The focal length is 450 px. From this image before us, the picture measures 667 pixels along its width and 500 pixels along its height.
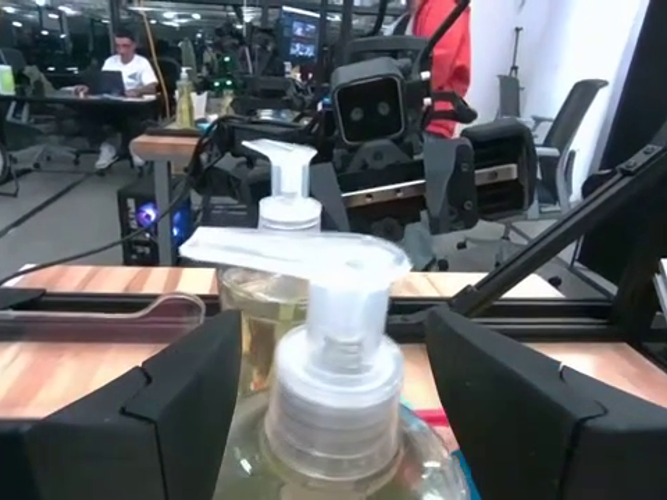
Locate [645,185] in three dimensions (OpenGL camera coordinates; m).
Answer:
(0.306, 0.064, -0.467)

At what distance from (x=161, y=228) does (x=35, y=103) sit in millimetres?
2588

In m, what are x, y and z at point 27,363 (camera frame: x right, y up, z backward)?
(-0.294, -0.109, -0.405)

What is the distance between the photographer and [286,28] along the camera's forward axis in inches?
113.53

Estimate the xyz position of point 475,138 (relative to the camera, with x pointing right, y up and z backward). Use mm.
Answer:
(87, 69, -287)

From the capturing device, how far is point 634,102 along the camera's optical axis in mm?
2514

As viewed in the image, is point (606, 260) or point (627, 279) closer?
point (627, 279)

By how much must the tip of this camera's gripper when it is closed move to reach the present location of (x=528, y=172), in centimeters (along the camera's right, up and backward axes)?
(11.9, 6.8, -17.9)

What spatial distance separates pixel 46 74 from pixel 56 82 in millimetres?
144

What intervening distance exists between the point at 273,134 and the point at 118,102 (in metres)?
3.43

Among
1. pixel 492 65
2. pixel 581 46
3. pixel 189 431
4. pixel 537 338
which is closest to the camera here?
pixel 189 431

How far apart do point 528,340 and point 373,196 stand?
1.066ft

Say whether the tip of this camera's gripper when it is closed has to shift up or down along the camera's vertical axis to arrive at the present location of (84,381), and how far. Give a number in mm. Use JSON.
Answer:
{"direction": "down", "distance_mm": 100}

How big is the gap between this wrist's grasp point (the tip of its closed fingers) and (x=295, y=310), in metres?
0.08

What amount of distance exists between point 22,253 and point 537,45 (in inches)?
162.00

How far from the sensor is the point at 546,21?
3784 millimetres

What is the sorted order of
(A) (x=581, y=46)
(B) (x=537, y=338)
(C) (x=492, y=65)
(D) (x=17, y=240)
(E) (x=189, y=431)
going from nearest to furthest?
(E) (x=189, y=431) < (B) (x=537, y=338) < (D) (x=17, y=240) < (A) (x=581, y=46) < (C) (x=492, y=65)

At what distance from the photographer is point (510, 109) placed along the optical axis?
12.631ft

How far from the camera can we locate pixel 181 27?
369.9cm

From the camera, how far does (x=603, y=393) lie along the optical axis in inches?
2.68

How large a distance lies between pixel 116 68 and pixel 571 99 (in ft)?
10.34

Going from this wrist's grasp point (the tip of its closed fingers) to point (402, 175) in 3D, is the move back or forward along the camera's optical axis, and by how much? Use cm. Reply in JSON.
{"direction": "forward", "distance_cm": 18.7}

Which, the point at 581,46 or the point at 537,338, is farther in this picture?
the point at 581,46

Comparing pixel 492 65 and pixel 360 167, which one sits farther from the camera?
pixel 492 65

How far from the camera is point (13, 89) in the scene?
3.23 m

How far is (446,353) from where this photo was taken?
97 millimetres

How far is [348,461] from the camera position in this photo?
3.38 inches
